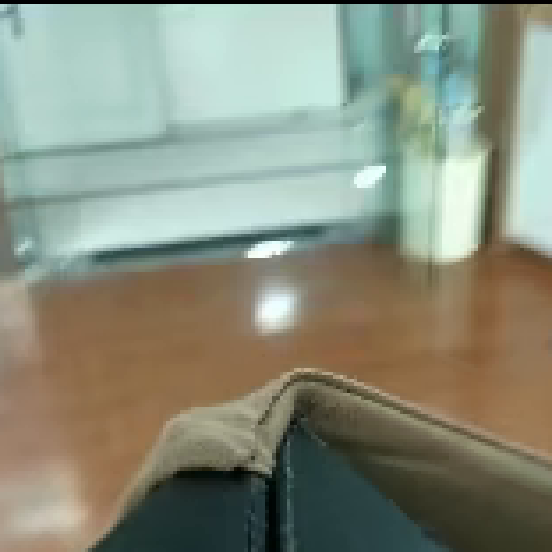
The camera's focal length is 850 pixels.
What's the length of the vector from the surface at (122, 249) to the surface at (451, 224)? About 59.1 cm.
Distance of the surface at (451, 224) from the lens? About 149.2 cm.
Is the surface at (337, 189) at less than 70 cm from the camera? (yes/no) No.
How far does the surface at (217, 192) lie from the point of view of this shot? About 153.3 cm.
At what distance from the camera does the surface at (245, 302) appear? About 139.7 cm.
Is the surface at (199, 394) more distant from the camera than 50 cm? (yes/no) Yes.
